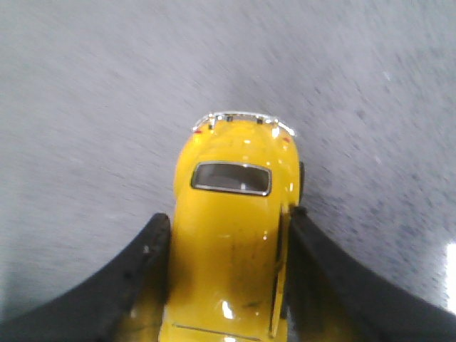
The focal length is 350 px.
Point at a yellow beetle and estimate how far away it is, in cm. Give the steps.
Location: (238, 181)
Edge pixels: (173, 223), (287, 234)
Span in the image = sqrt((287 - 173)^2 + (234 - 223)^2) = 115 px
Real span: about 3.5 cm
Distance = focal length * real span / span in the image = 350 * 3.5 / 115 = 10.7 cm
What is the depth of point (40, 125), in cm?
31.6
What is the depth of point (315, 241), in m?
0.092
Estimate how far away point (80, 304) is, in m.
0.064
